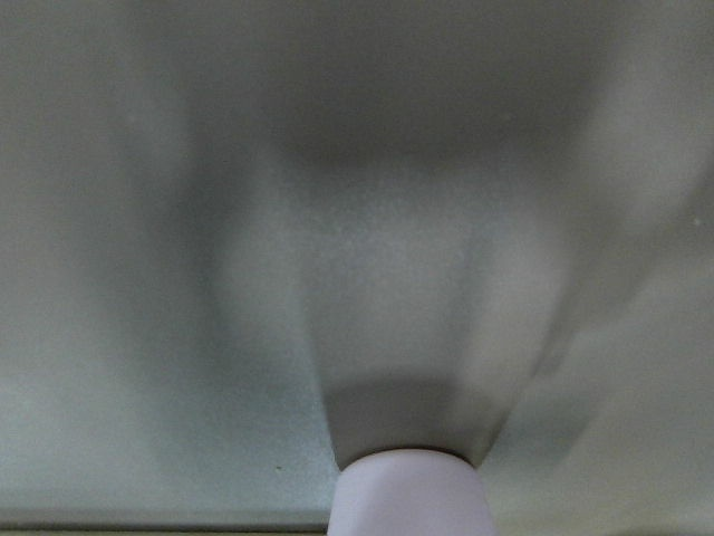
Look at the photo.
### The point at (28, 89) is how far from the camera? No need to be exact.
4 in

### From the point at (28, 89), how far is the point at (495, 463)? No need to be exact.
8 in

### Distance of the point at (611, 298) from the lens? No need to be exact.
5 in

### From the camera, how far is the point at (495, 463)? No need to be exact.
8 in

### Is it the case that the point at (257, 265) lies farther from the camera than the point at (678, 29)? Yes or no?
yes

